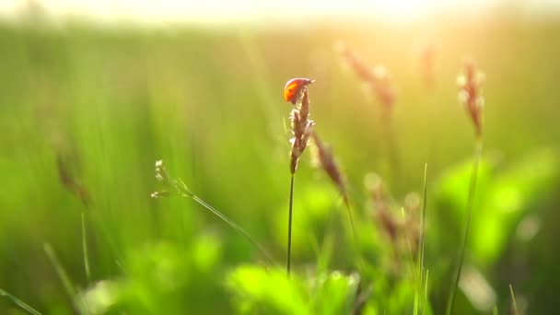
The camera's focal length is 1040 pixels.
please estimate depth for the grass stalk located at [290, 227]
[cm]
18.0 centimeters
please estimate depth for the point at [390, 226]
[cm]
20.3 centimeters
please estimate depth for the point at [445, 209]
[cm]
26.3 centimeters
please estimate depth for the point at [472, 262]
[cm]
26.6 centimeters
